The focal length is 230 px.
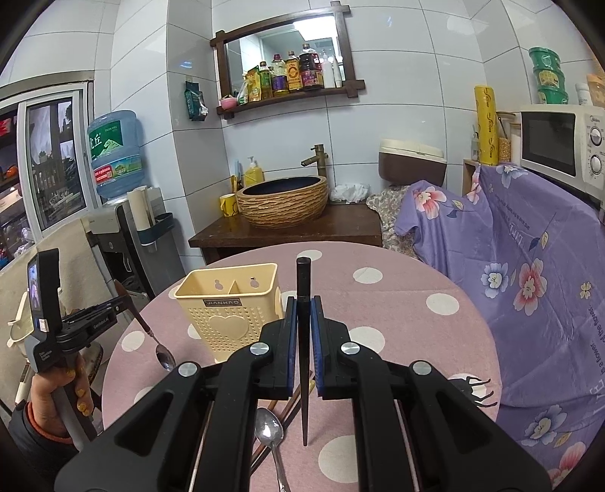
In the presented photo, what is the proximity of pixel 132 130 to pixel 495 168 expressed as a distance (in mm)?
1524

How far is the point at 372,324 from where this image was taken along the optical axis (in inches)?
15.22

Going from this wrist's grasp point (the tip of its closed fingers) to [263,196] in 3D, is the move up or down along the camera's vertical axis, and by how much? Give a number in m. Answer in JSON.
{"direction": "up", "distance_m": 0.202}

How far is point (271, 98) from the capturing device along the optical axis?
0.932 meters

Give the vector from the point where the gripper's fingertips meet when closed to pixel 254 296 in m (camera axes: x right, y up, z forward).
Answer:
(-0.058, -0.025, 0.136)

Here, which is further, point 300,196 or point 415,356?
point 300,196

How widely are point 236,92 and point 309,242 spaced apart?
0.969 metres

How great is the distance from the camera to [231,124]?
3.670 feet

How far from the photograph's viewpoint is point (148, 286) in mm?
870

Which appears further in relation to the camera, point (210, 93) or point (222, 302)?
point (210, 93)

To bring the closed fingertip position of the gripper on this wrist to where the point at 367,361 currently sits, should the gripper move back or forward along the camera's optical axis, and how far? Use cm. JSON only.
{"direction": "back", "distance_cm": 6.1}

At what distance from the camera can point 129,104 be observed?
2.490 ft

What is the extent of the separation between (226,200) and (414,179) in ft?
2.902

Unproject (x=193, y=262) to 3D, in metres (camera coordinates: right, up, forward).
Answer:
(-0.548, -0.090, 1.069)

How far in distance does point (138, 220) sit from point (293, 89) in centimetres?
88.2

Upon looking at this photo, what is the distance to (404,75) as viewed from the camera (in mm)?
818

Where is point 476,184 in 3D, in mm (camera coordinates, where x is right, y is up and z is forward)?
(726, 249, 755)

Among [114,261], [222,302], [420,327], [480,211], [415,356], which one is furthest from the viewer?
[114,261]

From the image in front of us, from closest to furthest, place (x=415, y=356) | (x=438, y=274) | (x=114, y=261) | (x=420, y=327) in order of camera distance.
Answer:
(x=415, y=356), (x=420, y=327), (x=438, y=274), (x=114, y=261)

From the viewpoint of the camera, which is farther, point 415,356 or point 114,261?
point 114,261

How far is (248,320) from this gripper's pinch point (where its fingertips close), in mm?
182

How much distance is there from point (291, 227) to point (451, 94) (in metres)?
1.030

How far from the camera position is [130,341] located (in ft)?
1.268

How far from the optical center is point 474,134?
833 millimetres

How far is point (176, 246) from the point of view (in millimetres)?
1054

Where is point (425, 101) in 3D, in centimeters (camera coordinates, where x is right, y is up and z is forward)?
(58.8, 68.5, 85.3)

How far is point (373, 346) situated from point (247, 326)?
20.3cm
